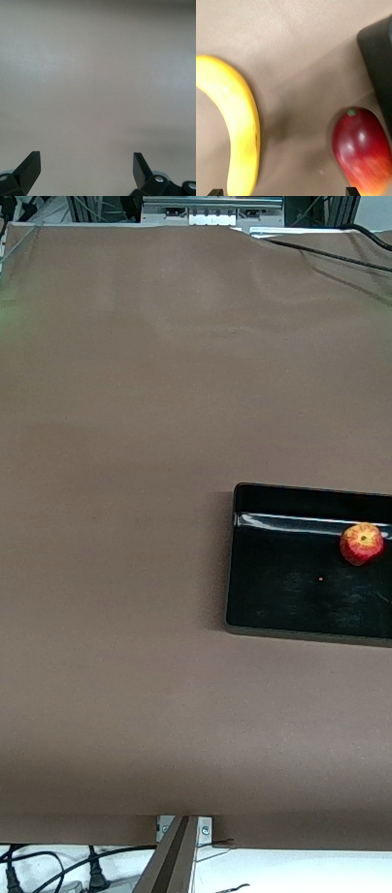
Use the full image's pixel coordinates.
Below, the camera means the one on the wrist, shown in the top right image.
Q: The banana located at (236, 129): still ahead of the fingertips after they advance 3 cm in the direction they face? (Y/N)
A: Y
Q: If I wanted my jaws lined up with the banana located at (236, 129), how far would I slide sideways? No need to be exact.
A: Probably 6 cm left.
